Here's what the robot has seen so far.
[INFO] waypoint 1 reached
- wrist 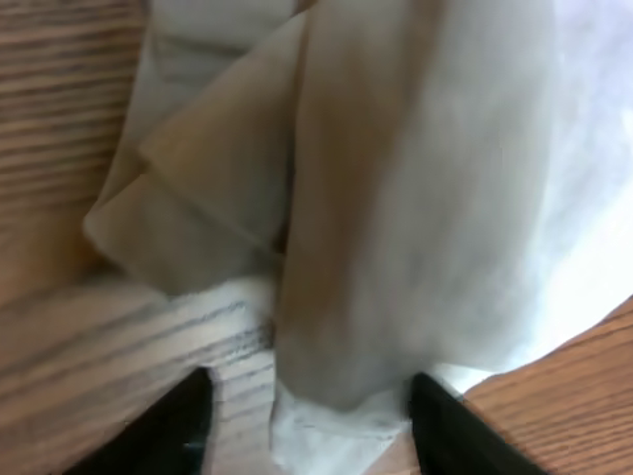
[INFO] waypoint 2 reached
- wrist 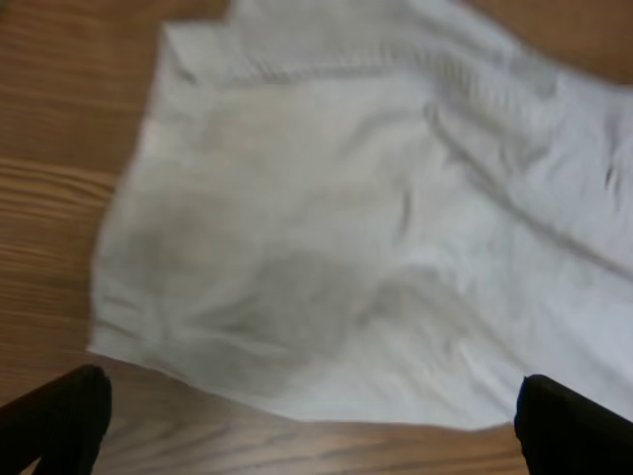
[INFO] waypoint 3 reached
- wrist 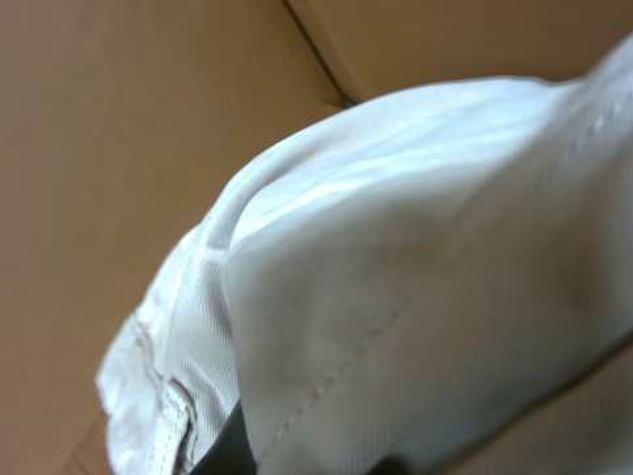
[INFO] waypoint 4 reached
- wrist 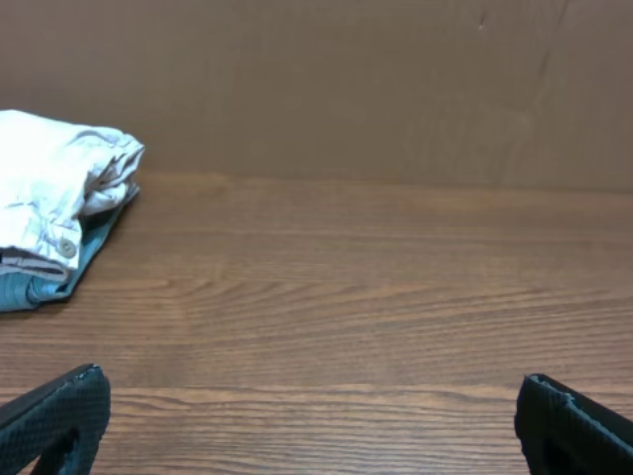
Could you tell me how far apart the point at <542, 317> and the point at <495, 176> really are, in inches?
12.1
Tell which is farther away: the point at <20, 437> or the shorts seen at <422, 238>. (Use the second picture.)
shorts seen at <422, 238>
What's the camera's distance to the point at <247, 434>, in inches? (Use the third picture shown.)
2.5
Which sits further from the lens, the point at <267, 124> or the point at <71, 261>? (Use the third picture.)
point at <267, 124>
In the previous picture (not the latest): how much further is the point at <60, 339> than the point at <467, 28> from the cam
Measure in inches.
5.3
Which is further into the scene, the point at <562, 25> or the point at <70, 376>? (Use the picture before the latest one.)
point at <70, 376>
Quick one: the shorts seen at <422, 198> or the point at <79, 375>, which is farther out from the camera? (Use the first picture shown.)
point at <79, 375>
